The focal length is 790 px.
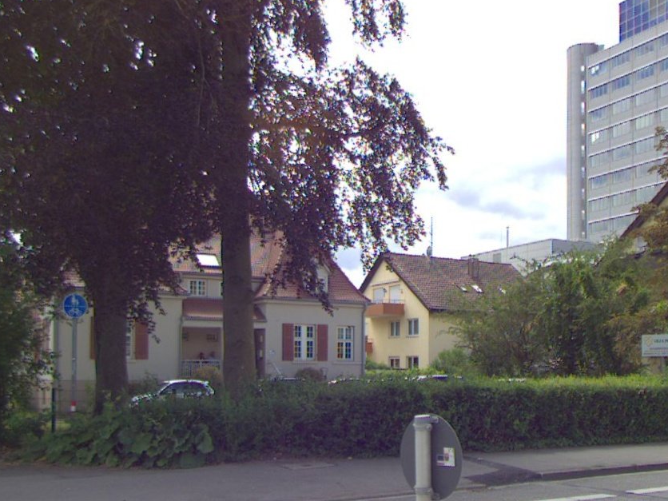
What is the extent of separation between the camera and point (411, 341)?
193 feet

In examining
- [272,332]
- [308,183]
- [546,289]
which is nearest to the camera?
[308,183]

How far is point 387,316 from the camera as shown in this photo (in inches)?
2454

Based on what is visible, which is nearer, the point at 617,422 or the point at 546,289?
the point at 617,422

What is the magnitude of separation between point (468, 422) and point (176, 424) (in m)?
5.01

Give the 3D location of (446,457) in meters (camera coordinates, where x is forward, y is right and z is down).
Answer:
(3.70, 0.54, 0.96)

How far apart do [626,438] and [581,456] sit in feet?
9.78

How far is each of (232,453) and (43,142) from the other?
6143 mm

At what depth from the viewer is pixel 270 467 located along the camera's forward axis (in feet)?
35.6

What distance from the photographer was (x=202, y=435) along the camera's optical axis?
11951 millimetres

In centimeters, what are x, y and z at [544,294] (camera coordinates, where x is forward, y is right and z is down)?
(3249, 880, 176)

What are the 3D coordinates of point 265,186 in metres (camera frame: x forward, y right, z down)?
(15.26, -1.29, -1.14)

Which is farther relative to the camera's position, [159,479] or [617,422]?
[617,422]

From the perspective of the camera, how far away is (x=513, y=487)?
31.6 ft

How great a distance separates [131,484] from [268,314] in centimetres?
2900

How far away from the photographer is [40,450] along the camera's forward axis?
13.3m

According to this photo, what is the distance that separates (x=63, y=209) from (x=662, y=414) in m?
12.0

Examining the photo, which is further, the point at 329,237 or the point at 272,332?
the point at 272,332

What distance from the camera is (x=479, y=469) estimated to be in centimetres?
1102

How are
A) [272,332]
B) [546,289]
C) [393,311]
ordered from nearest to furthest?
[546,289] → [272,332] → [393,311]

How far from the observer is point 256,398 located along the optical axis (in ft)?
43.6

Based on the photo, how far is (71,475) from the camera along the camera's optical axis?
1004cm

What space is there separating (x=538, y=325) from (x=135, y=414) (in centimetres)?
2457
